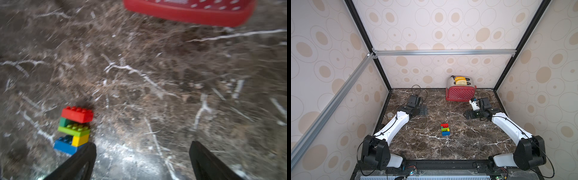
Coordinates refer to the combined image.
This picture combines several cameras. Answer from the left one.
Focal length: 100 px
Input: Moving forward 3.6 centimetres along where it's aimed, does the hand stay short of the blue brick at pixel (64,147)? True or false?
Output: true
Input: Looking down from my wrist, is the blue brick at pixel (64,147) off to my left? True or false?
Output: true
